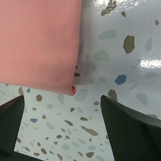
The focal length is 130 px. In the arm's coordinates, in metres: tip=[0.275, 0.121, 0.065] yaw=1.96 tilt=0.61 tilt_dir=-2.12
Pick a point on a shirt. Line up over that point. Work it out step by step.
Shirt: at (17, 40)
Spot straight below the gripper: (69, 89)
Gap right in the picture ≈ -0.079 m
Gap up in the picture ≈ 0.057 m
Picture right, in the arm's axes = (cos(yaw), sin(yaw)) = (cos(1.96), sin(1.96)) = (-0.379, 0.925)
Picture up, in the arm's axes = (-sin(yaw), cos(yaw)) = (-0.925, -0.379)
Move = gap right × picture right + gap up × picture up = -0.079 × (-0.379, 0.925) + 0.057 × (-0.925, -0.379) = (-0.023, -0.095) m
New position = tip + move = (0.275, 0.121) + (-0.023, -0.095) = (0.252, 0.026) m
Distance to move = √((-0.023)² + (-0.095)²) = 0.098 m
Lined up to begin with (within 0.02 m)? 0.098 ≥ 0.02, so no
